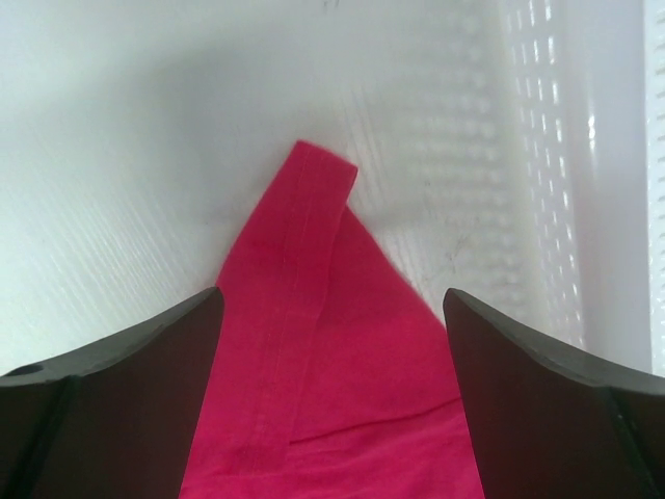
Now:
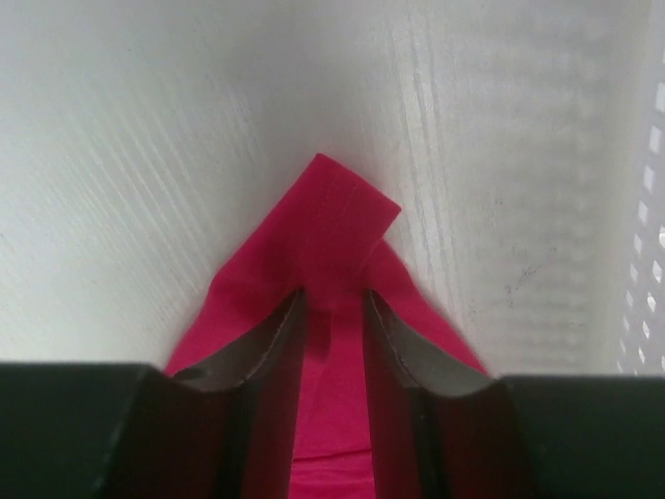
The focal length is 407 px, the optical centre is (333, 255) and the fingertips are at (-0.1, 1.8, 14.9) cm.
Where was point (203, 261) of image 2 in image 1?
[207, 252]
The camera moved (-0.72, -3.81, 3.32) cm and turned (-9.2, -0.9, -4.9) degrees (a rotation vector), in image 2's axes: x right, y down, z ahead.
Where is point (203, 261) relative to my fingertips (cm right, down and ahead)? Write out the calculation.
Match in image 1: (207, 252)
Lens distortion: small
Corrected for the turn = (207, 252) rotated by (9.2, 0.9, 4.9) degrees = (216, 176)
Parallax in y = 176 - 261 = -85 px
Pixels from centre = 176 - 255 = -79 px
Depth = (focal length * move down - pixels from centre * move ahead) / parallax = (407 * (-3.81) - (-79) * 3.32) / (-85) = (-1550.67 - (-262.28)) / (-85) = -1288.39 / (-85) = 15.2 cm
Right of the camera = (x - centre x) * depth / focal length = (203 - 333) * 15.2 / 407 = -4.9 cm
Down from the camera = (y - centre y) * depth / focal length = (261 - 255) * 15.2 / 407 = 0.2 cm
From the fingertips = (right, down, depth) - fingertips = (-4.9, 0.2, 15.2) - (-0.1, 1.8, 14.9) = (-4.8, -1.6, 0.3) cm
If I closed now, would that point be between the fingertips? maybe
